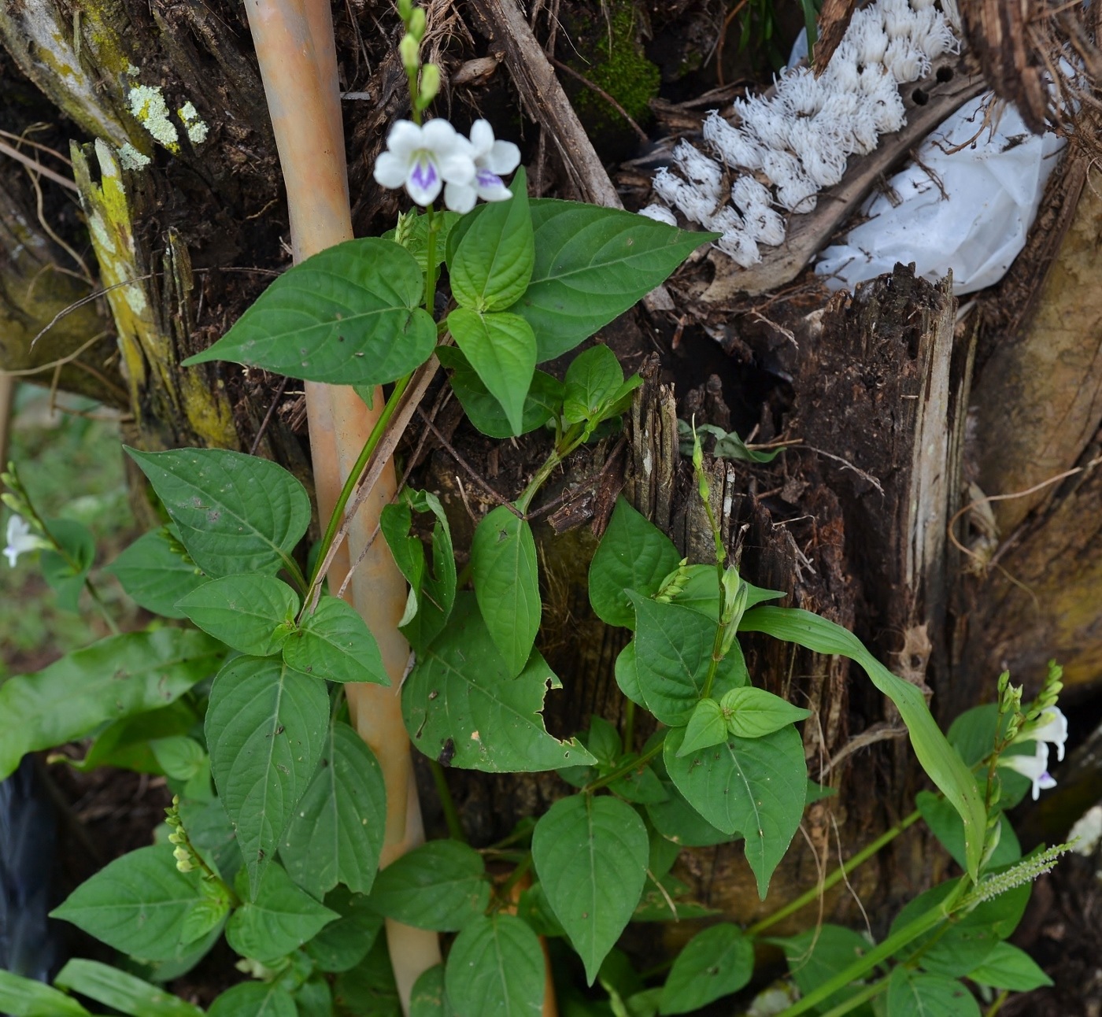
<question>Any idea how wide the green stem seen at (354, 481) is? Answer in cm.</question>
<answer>roughly 0.3 cm</answer>
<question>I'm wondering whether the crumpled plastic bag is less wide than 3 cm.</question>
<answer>no</answer>
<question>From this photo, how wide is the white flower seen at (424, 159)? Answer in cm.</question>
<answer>Somewhere near 2.1 cm.</answer>
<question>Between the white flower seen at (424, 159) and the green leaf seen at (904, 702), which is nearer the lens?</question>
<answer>The white flower.</answer>
